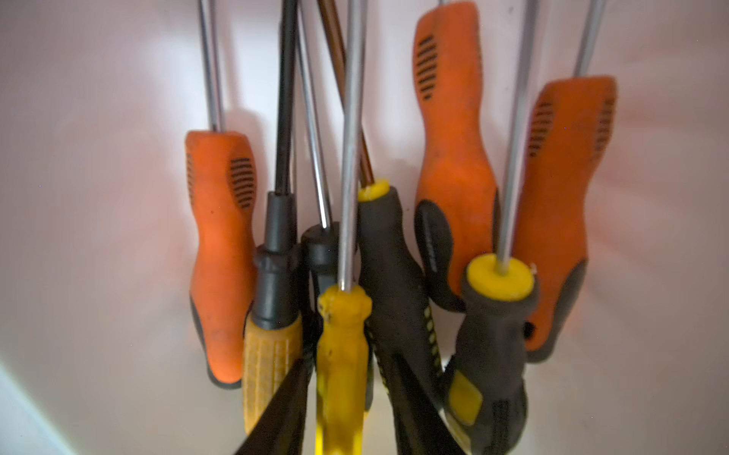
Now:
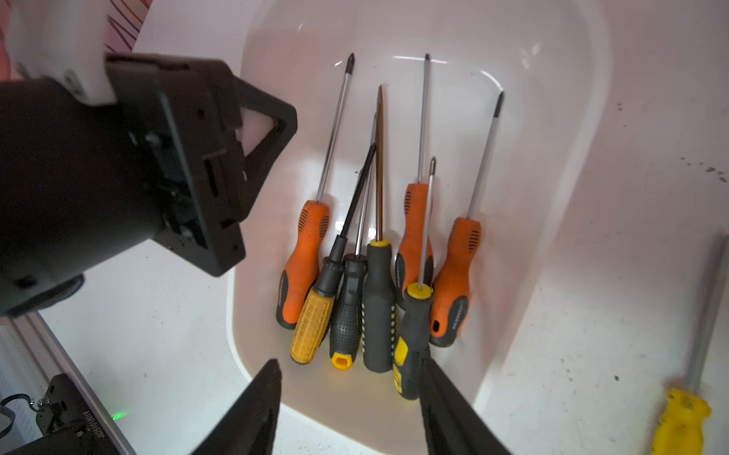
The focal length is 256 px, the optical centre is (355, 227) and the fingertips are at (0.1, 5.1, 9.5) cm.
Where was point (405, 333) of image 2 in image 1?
[473, 368]
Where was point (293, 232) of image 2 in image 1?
[186, 214]
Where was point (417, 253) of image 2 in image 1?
[476, 186]
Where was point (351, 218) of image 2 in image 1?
[288, 147]
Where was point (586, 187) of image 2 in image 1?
out of view
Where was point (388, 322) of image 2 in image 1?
[421, 342]
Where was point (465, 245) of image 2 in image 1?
[588, 142]
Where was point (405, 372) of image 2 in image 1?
[480, 437]
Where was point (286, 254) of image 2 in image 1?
[189, 259]
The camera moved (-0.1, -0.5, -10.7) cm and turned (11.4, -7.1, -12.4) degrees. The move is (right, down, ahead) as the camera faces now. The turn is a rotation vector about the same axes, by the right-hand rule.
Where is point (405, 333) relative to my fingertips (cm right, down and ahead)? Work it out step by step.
Same point in image 1: (473, 368)
Lens distortion: small
Corrected for the turn = (473, 368) rotated by (-11.4, 7.1, 12.4) degrees = (489, 490)
Shift in y = 490 - 333 = 157 px
Pixels from centre = 490 - 227 = 263 px
Depth = (focal length × move down - pixels from centre × move ahead) / shift = (256 × (-0.5) - 263 × (-10.7)) / 157 = (-128 - (-2814.1)) / 157 = 2686.1 / 157 = 17.1 cm
Right of the camera ≈ 3.3 cm
Down from the camera ≈ 6.6 cm
From the fingertips = (right, down, depth) - fingertips = (3.3, 6.6, 17.1) - (0.1, 5.1, 9.5) = (3.2, 1.5, 7.6) cm
Is that point where the fingertips would close? no
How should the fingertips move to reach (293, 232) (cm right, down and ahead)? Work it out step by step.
Same point in image 1: (186, 214)
Lens distortion: small
Corrected for the turn = (186, 214) rotated by (-11.4, 7.1, 12.4) degrees = (229, 234)
Shift in x = 229 - 293 = -64 px
Pixels from centre = 229 - 355 = -126 px
Depth = (focal length × move right - pixels from centre × move ahead) / shift = (256 × (-0.1) - (-126) × (-10.7)) / (-64) = (-25.6 - 1348.2) / (-64) = -1373.8 / (-64) = 21.5 cm
Right of the camera = (x - centre x) × depth / focal length = (293 - 355) × 21.5 / 256 = -5.2 cm
Down from the camera = (y - centre y) × depth / focal length = (232 - 227) × 21.5 / 256 = 0.4 cm
From the fingertips = (right, down, depth) - fingertips = (-5.2, 0.4, 21.5) - (0.1, 5.1, 9.5) = (-5.3, -4.7, 12.0) cm
Is that point where the fingertips would close? no
